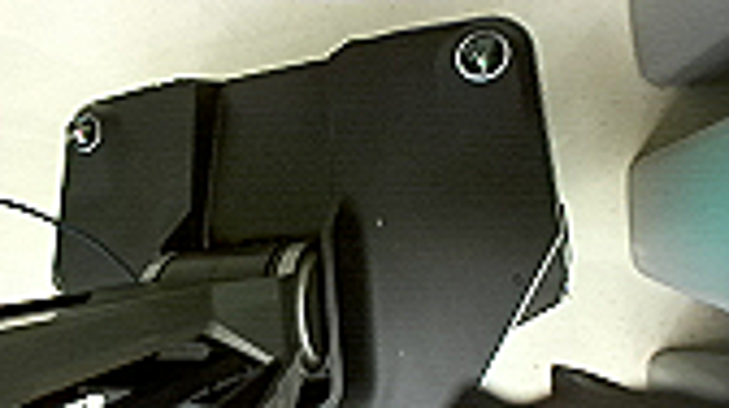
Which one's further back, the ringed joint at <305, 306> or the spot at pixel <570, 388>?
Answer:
the ringed joint at <305, 306>
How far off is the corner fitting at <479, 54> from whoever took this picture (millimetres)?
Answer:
approx. 410 mm
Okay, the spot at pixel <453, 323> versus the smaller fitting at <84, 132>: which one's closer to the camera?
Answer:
the spot at pixel <453, 323>
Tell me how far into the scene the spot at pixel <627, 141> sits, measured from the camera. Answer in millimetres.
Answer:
approx. 633 mm
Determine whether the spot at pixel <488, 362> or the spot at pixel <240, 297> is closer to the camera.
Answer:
the spot at pixel <240, 297>
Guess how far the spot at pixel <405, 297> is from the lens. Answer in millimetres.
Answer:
approx. 400 mm
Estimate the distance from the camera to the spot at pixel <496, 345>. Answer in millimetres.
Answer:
approx. 376 mm
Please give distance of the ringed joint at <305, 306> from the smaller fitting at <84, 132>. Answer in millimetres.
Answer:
approx. 433 mm
